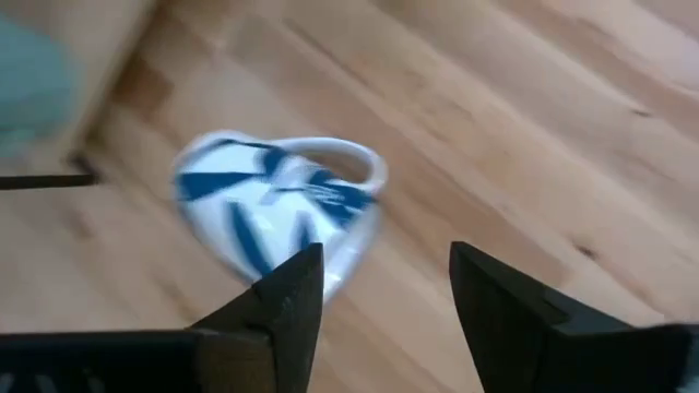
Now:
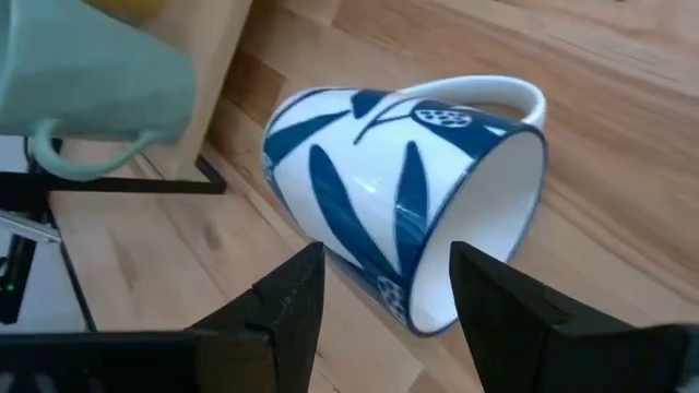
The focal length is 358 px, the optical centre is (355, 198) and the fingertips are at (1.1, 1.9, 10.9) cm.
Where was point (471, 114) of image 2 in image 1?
[343, 191]
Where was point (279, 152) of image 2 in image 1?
[196, 190]
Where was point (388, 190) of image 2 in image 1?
[285, 243]
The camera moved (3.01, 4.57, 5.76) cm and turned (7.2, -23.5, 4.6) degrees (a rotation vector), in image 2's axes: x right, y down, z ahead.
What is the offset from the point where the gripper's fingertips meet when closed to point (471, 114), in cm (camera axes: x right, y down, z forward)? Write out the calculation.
Match in image 1: (343, 191)
Lens distortion: small
With the camera's turn undone = (343, 191) rotated by (-7.2, 23.5, -4.6) degrees = (498, 233)
Disparity in y = 233 - 114 = 119 px
Pixels from centre = 233 - 198 = 35 px
Depth = (focal length · move down - pixels from centre · move ahead) / disparity = (358 · 4.57 - 35 · 5.76) / 119 = (1636.06 - 201.6) / 119 = 1434.46 / 119 = 12.1 cm
Right of the camera = (x - centre x) · depth / focal length = (471 - 355) · 12.1 / 358 = 3.9 cm
Down from the camera = (y - centre y) · depth / focal length = (114 - 198) · 12.1 / 358 = -2.8 cm
Offset = (right, down, depth) - fingertips = (3.9, -2.8, 12.1) - (1.1, 1.9, 10.9) = (2.8, -4.7, 1.2) cm
Is that point where the fingertips would close? no
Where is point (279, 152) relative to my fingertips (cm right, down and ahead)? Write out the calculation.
Match in image 1: (196, 190)
Lens distortion: small
With the camera's turn undone = (196, 190) rotated by (-7.2, 23.5, -4.6) degrees = (353, 241)
Disparity in y = 241 - 152 = 89 px
Pixels from centre = 241 - 198 = 43 px
Depth = (focal length · move down - pixels from centre · move ahead) / disparity = (358 · 4.57 - 43 · 5.76) / 89 = (1636.06 - 247.68) / 89 = 1388.38 / 89 = 15.6 cm
Right of the camera = (x - centre x) · depth / focal length = (279 - 355) · 15.6 / 358 = -3.3 cm
Down from the camera = (y - centre y) · depth / focal length = (152 - 198) · 15.6 / 358 = -2.0 cm
Offset = (right, down, depth) - fingertips = (-3.3, -2.0, 15.6) - (1.1, 1.9, 10.9) = (-4.4, -3.9, 4.7) cm
Is that point where the fingertips would close? no
